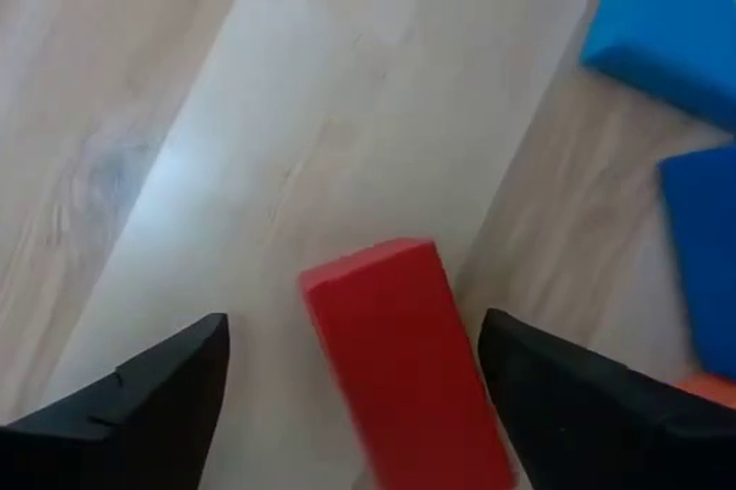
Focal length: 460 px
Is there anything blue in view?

Yes, there are blue blocks on the right side.

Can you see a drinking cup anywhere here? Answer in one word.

No

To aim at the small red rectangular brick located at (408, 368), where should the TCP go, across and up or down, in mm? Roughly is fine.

Just 11 mm right and 1 mm down.

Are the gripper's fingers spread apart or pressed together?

The gripper's fingers are spread apart.

